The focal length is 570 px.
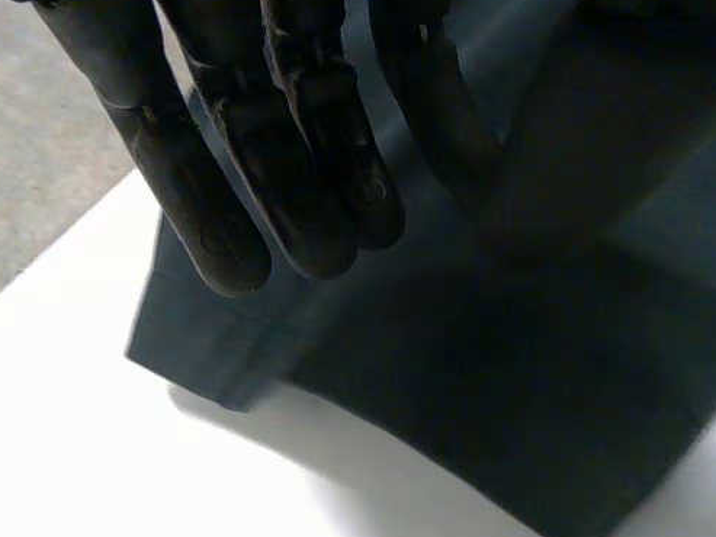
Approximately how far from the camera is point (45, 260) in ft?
1.92

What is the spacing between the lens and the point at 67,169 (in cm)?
59.8

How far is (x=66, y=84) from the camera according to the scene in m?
0.58

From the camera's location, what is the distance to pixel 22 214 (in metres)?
0.58
